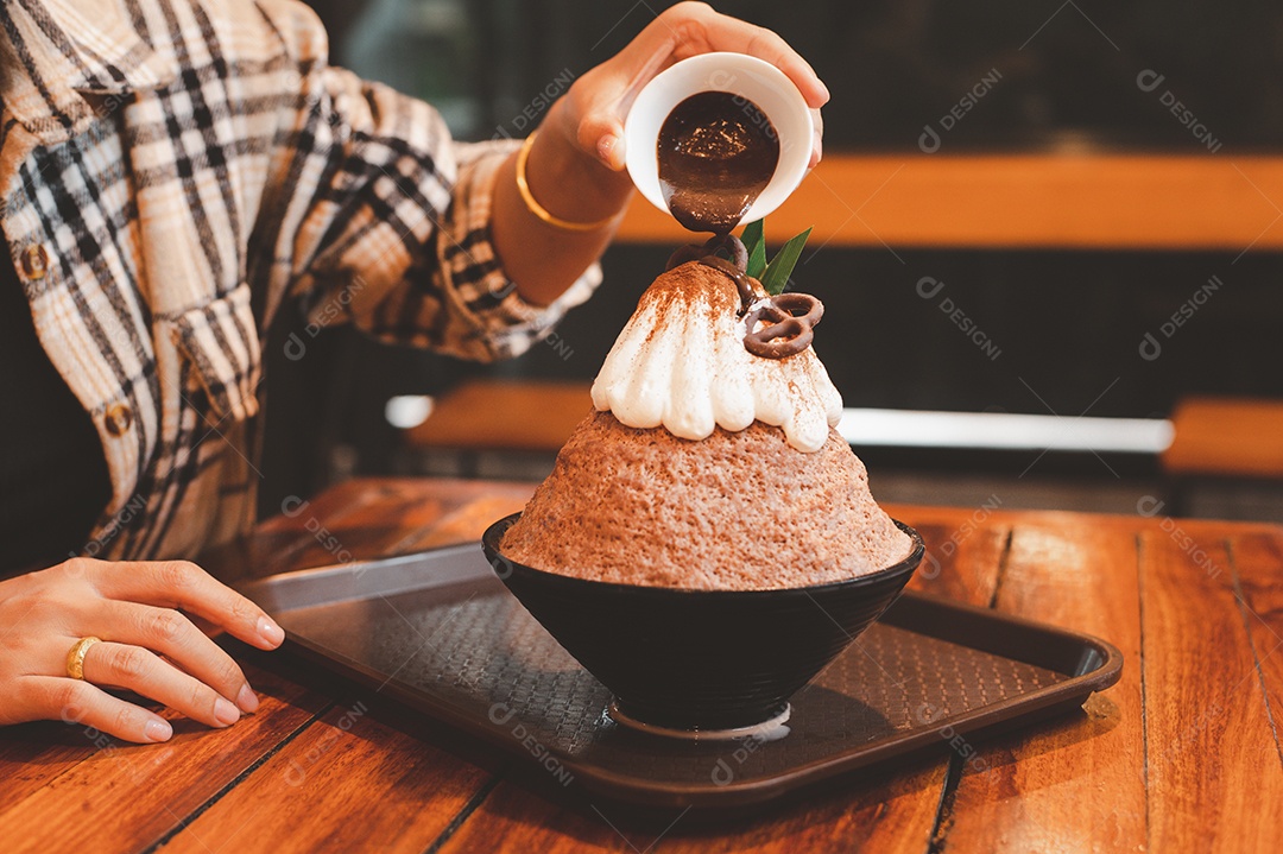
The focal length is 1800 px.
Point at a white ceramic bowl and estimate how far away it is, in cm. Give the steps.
Position in the image: (734, 83)
Edges: (627, 115), (814, 124)
Size in pixels = sqrt((814 - 627)^2 + (124 - 115)^2) = 187 px
Physical size ≈ 7.1 cm
Depth = focal length * physical size / size in pixels = 1800 * 7.1 / 187 = 68.3 cm
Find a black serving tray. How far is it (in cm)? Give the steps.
Position in the image: (575, 729)
Edges: (286, 646), (1107, 685)
Size in pixels = sqrt((1107 - 286)^2 + (685 - 646)^2) = 822 px
Physical size ≈ 33.1 cm
Depth = focal length * physical size / size in pixels = 1800 * 33.1 / 822 = 72.5 cm
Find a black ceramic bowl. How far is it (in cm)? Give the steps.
Position in the image: (701, 637)
Edges: (528, 609), (878, 617)
Size in pixels = sqrt((878 - 528)^2 + (617 - 609)^2) = 350 px
Physical size ≈ 12.6 cm
Depth = focal length * physical size / size in pixels = 1800 * 12.6 / 350 = 64.8 cm
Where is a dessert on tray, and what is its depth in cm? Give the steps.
Position in the image: (709, 448)
Edges: (637, 582), (795, 293)
Size in pixels = sqrt((795 - 637)^2 + (582 - 293)^2) = 329 px
Physical size ≈ 12.2 cm
Depth = focal length * physical size / size in pixels = 1800 * 12.2 / 329 = 66.7 cm
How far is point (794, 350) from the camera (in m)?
0.68
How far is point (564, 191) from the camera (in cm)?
95.0
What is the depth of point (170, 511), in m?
0.96
